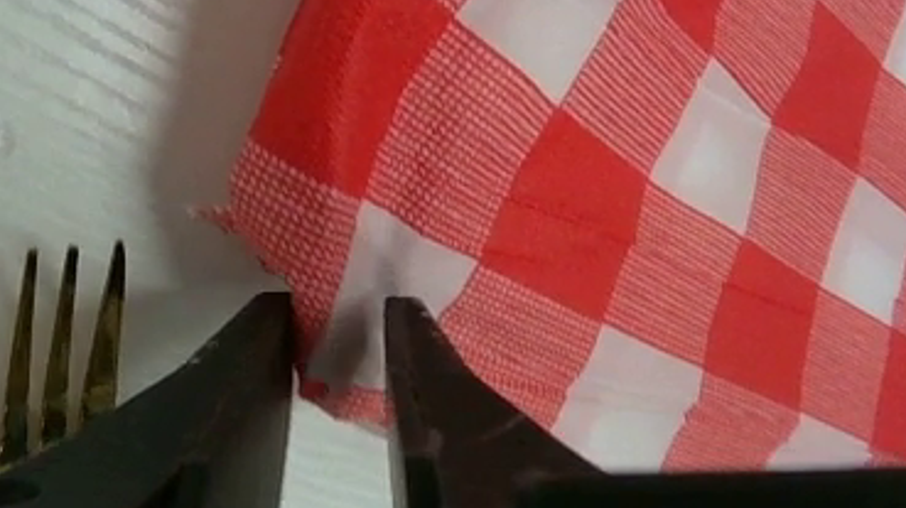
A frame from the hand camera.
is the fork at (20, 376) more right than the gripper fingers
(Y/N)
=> N
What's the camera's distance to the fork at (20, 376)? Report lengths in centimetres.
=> Around 14cm
